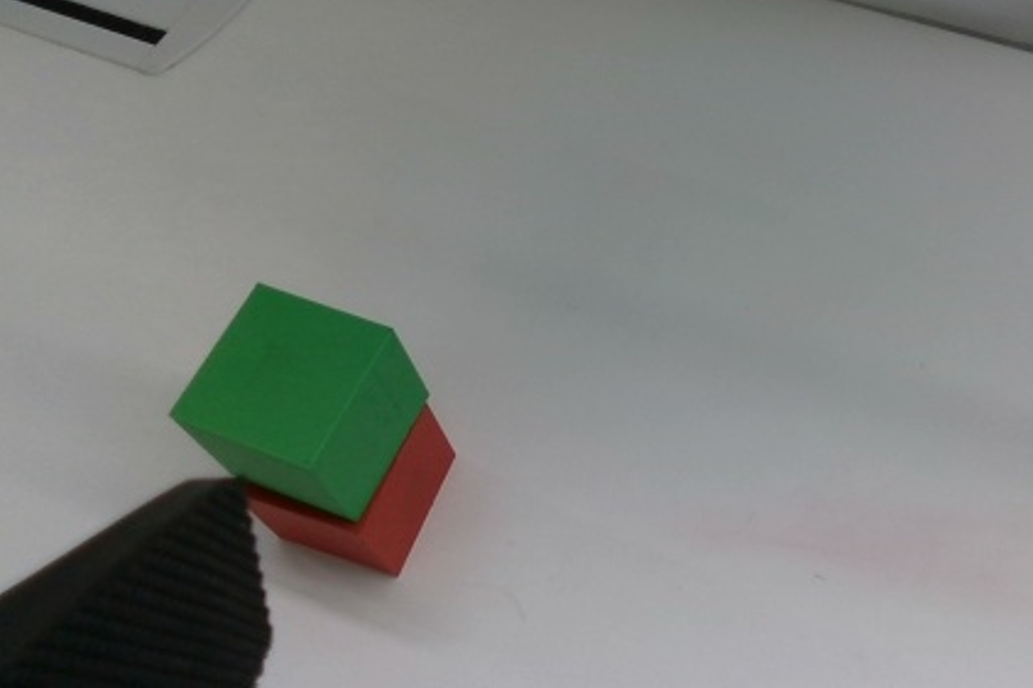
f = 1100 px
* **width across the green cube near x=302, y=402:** 6.7 centimeters
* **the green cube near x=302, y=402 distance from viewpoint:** 33.2 centimeters
